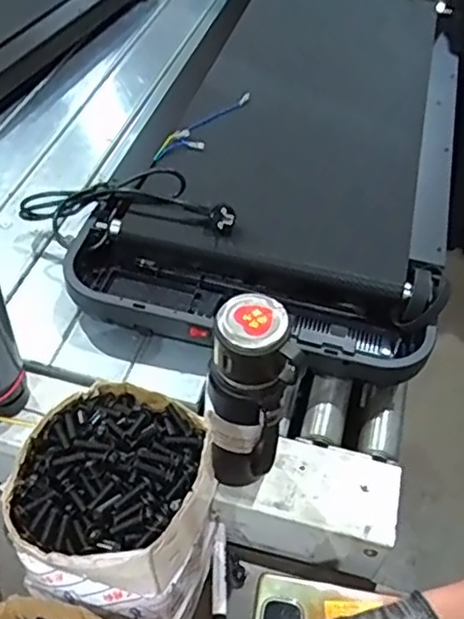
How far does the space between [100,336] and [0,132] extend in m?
0.490

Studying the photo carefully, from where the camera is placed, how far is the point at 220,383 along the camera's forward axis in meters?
0.575

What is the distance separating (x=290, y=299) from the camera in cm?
85.9

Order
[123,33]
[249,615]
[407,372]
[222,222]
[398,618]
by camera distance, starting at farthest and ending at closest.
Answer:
[123,33]
[222,222]
[407,372]
[249,615]
[398,618]

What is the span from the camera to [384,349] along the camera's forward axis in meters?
0.819

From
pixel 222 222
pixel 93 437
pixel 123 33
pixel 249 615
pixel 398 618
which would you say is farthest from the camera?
pixel 123 33

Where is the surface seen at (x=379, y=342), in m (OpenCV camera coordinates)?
(0.192, 0.044, 0.828)

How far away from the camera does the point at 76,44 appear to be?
4.202 ft

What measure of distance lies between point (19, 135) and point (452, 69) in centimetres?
82.1

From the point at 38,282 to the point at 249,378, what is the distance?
48.5 cm

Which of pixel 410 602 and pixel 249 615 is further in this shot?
pixel 249 615

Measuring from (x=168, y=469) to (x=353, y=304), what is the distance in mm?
451

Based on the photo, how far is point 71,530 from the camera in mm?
462

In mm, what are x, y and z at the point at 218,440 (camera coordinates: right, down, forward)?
(-13, 131, 628)

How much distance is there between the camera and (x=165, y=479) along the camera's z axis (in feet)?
1.592

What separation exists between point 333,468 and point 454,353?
43.29 inches

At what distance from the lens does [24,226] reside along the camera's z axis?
95.9cm

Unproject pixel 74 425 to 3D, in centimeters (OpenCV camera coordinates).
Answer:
(-12.9, 9.5, 51.5)

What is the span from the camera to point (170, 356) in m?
0.815

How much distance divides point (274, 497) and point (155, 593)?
220 millimetres

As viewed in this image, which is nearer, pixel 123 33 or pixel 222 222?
pixel 222 222

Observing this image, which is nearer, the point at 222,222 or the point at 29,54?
the point at 222,222

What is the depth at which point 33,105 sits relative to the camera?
1178 mm
